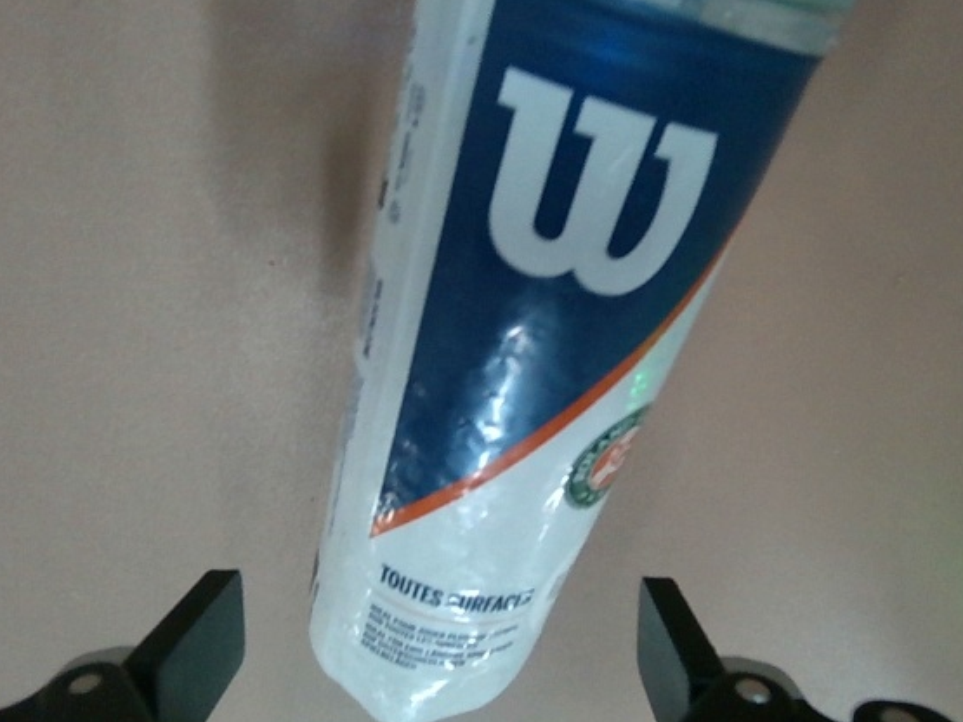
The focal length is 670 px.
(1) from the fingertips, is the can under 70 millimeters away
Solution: No.
